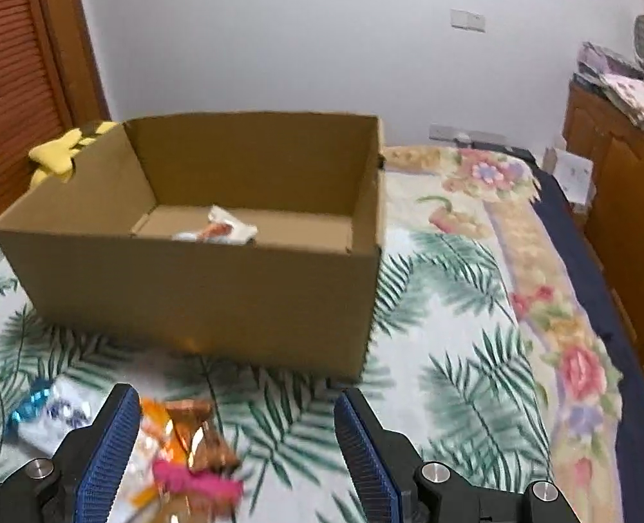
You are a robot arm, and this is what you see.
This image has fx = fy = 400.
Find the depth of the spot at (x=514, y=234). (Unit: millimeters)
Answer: 935
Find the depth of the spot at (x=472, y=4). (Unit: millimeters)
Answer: 1522
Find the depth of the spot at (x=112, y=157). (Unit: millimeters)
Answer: 405
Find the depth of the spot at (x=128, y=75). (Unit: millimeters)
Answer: 1882
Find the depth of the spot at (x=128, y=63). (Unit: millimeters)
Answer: 1836
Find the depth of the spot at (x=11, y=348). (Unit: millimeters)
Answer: 293
